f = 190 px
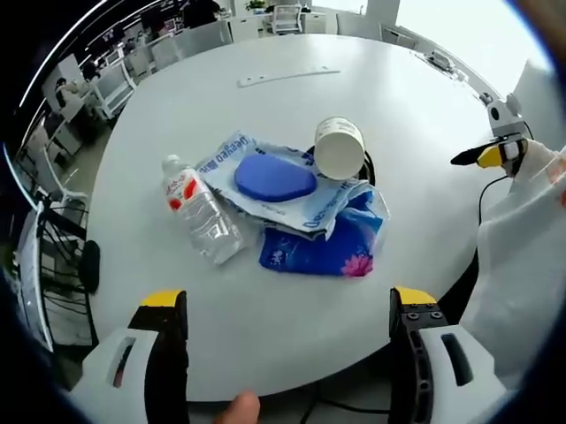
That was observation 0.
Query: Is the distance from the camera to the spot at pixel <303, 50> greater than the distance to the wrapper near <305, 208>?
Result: Yes
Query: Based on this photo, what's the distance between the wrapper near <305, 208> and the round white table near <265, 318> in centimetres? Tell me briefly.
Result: About 13.2 centimeters, straight-line.
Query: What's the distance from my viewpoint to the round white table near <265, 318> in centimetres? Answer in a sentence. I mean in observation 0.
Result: Its depth is about 18.7 centimeters.
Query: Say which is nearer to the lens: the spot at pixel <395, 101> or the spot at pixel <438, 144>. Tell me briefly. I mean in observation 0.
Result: The spot at pixel <438, 144>, it seems.
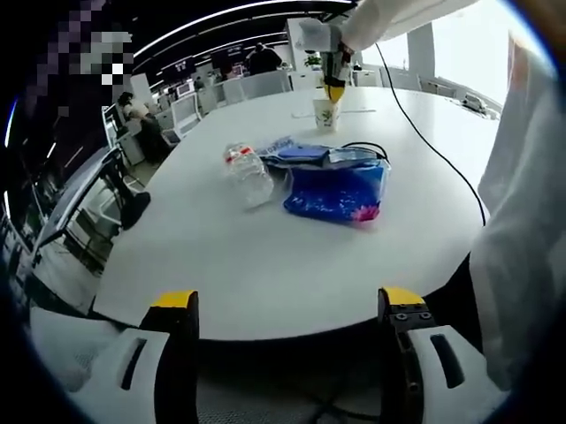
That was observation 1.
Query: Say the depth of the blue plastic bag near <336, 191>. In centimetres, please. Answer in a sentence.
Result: It's 24.2 centimeters away.
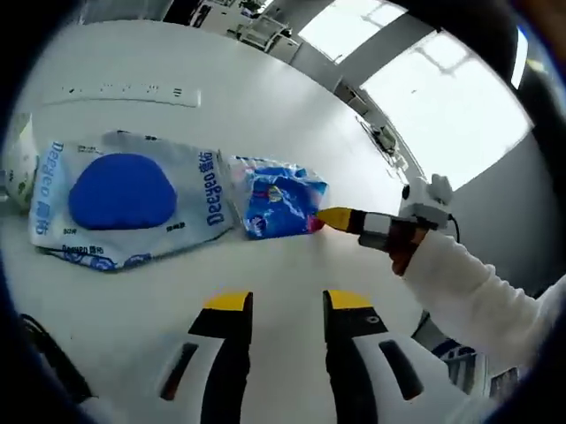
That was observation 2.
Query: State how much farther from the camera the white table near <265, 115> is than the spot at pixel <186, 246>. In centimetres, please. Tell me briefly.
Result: by 18.2 centimeters
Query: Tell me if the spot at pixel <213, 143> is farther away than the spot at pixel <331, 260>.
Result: No
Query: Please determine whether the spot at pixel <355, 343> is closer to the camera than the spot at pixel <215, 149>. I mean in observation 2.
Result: Yes
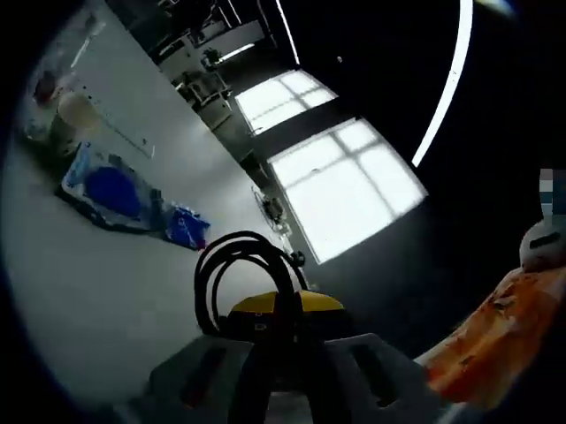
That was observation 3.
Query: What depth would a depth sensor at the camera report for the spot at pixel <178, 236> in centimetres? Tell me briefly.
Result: Close to 32.7 centimeters.
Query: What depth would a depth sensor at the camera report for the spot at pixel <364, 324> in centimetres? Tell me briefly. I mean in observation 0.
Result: 17.9 centimeters, roughly.
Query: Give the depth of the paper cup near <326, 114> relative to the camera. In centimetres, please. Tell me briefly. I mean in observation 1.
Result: Estimated at 39.0 centimeters.
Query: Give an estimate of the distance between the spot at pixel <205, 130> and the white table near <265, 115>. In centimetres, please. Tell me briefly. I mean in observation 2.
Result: Around 15.0 centimeters, point to point.
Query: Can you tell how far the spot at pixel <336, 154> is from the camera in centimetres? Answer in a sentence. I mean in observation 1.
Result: That's 20.6 centimeters.
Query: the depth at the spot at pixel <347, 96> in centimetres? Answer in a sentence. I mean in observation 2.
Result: That's 167.4 centimeters.
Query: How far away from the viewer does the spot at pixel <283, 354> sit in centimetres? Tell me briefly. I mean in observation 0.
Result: 16.8 centimeters or so.
